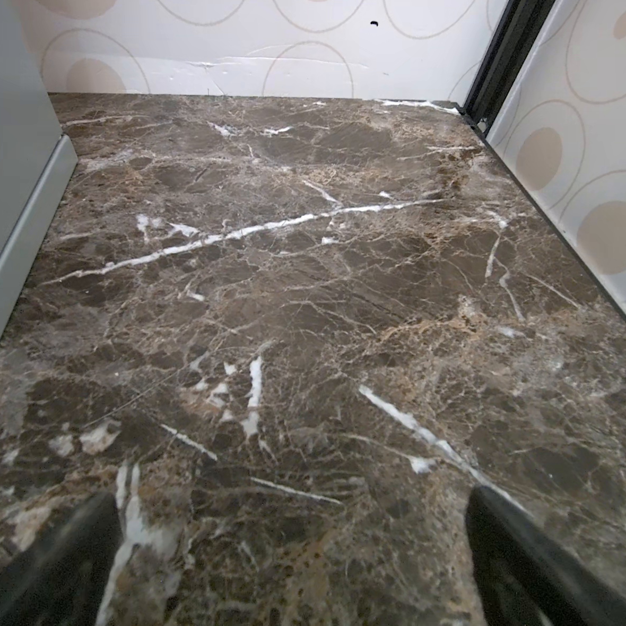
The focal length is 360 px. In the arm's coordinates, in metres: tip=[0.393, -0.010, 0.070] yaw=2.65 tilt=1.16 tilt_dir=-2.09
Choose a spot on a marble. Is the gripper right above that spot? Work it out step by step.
Marble: pixel (311, 337)
Spot straight below the gripper: (277, 544)
Gap right in the picture ~ 0.017 m
Gap up in the picture ~ 0.091 m
Picture right, in the arm's axes = (cos(yaw), sin(yaw)) = (cos(2.65), sin(2.65)) = (-0.882, 0.472)
Picture up, in the arm's axes = (-sin(yaw), cos(yaw)) = (-0.472, -0.882)
Move = gap right * picture right + gap up * picture up = 0.017 * (-0.882, 0.472) + 0.091 * (-0.472, -0.882) = (-0.058, -0.072) m
Target = tip + move = (0.393, -0.010) + (-0.058, -0.072) = (0.335, -0.082) m
Length of the move = sqrt((-0.058)**2 + (-0.072)**2) = 0.092 m
Lined up (within 0.02 m)? 0.092 >= 0.02, so no
